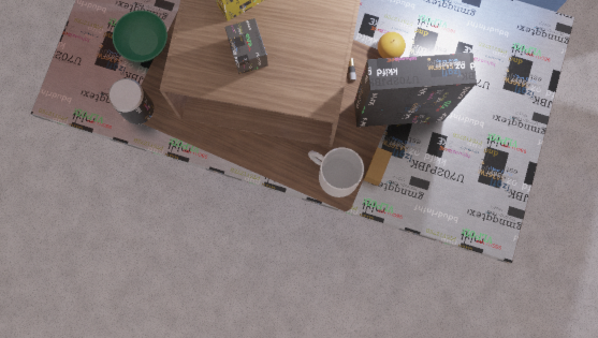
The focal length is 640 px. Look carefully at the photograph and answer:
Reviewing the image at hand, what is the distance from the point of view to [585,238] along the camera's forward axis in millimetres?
2178

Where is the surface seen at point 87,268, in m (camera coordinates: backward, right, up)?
(-2.153, -0.710, -0.336)

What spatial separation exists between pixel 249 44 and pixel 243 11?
0.108 metres

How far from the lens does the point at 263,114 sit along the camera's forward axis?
145.2 centimetres

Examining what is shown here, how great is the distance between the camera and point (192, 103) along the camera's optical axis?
1.456 metres

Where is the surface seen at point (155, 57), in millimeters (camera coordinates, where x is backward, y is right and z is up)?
(-1449, -323, 250)

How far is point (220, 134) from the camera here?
1.451 m

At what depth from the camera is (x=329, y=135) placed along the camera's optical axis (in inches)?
56.83

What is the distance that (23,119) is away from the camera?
7.374ft

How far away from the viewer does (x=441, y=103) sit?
131.2 centimetres

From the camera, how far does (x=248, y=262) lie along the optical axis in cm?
215.9

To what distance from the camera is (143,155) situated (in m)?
2.226

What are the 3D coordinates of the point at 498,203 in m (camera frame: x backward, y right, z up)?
(-1.425, 0.447, -0.077)
